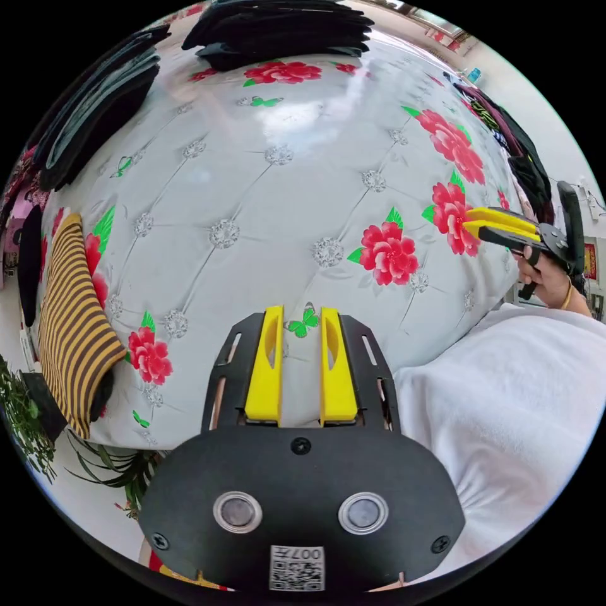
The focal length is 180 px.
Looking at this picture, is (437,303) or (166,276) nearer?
(166,276)

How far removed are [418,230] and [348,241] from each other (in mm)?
109

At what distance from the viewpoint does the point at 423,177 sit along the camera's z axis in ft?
0.632

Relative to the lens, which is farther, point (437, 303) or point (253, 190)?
point (437, 303)

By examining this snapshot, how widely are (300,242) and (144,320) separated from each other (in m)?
0.222

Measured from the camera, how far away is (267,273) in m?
0.187

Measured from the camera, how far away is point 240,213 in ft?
0.580

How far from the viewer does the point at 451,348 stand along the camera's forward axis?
0.212 m

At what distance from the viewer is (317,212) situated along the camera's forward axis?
0.186m

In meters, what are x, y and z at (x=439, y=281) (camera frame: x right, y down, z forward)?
(0.191, -0.038, 0.209)

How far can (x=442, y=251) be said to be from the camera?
0.205m

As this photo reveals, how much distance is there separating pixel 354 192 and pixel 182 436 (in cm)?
42.1

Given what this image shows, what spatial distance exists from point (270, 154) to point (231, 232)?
114 mm

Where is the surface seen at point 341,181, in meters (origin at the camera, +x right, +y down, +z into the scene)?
(0.045, -0.155, 0.184)

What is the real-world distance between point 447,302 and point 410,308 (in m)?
0.075

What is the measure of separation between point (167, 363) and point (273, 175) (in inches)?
10.56

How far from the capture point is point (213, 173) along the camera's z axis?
166 mm

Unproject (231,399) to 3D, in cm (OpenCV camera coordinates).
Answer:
(-3.0, 3.7, 6.4)

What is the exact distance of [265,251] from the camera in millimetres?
185

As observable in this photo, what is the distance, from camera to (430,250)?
20.4cm
